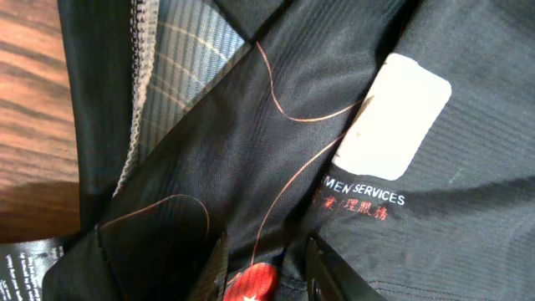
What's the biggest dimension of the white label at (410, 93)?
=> The object referred to as the white label at (410, 93) is roughly 4.1 cm long.
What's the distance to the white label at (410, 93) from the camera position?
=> From the viewpoint of this photo, the white label at (410, 93) is 9.3 cm away.
